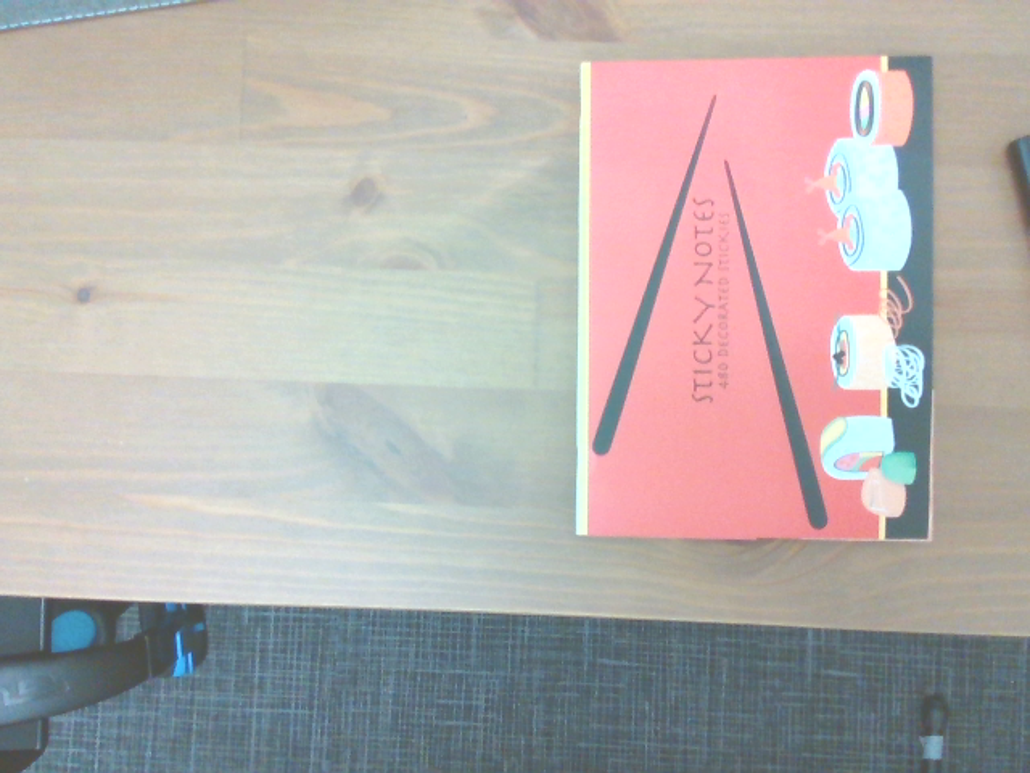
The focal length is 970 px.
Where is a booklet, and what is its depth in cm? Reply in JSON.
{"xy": [749, 297], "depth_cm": 36.3}
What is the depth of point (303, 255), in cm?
37.4
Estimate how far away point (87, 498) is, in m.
0.371
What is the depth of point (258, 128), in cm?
37.5
